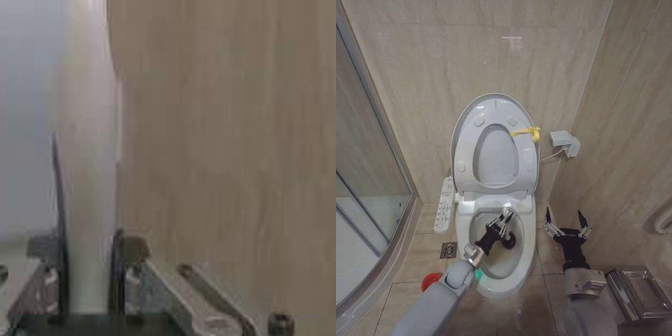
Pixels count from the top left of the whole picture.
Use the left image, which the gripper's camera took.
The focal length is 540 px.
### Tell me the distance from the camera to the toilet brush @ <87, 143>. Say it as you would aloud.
Seventeen centimetres.

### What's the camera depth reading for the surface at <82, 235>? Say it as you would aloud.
Seventeen centimetres.

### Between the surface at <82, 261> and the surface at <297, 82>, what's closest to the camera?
The surface at <82, 261>.

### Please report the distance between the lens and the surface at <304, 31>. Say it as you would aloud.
Fifty-nine centimetres.

